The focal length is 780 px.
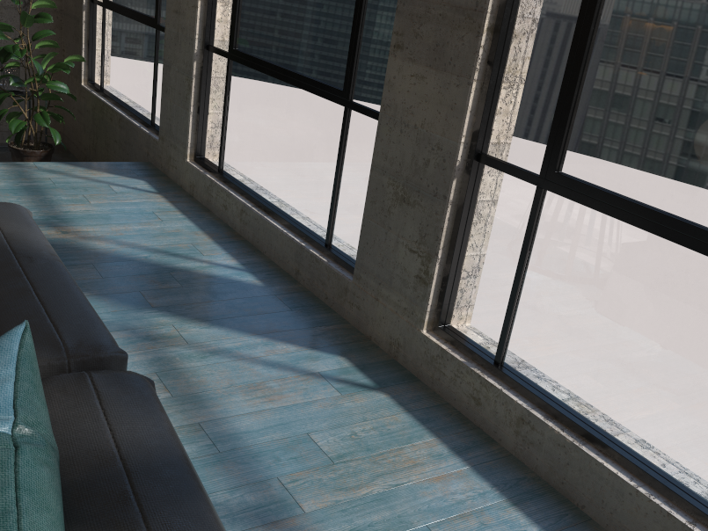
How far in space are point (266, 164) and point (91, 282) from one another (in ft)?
3.51

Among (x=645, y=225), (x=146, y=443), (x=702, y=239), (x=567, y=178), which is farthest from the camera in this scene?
(x=567, y=178)

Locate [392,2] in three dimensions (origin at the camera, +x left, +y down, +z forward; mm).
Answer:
(-141, -961, 2867)

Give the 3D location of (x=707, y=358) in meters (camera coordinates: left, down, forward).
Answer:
(-0.87, 0.23, 1.92)

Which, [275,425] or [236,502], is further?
[275,425]

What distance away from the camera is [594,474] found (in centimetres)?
215

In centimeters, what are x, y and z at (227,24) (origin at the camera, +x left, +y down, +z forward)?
(65, -124, 404)

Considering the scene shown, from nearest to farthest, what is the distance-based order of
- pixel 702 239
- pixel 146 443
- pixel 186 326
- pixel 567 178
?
pixel 146 443 < pixel 702 239 < pixel 567 178 < pixel 186 326

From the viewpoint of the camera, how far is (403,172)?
2770mm

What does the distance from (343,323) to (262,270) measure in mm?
584

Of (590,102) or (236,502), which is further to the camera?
(590,102)

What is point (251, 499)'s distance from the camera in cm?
202

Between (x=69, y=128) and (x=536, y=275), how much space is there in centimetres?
525

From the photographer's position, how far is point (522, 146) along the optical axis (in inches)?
93.9

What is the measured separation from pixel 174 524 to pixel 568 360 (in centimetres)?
162

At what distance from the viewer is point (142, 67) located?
16.9 ft

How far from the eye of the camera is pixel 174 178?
4628 millimetres

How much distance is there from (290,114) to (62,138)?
3.95 m

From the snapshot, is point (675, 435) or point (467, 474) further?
point (467, 474)

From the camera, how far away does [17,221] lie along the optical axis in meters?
1.72

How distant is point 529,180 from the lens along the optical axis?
2361 millimetres

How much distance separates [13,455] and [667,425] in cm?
170

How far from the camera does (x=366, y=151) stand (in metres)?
3.08
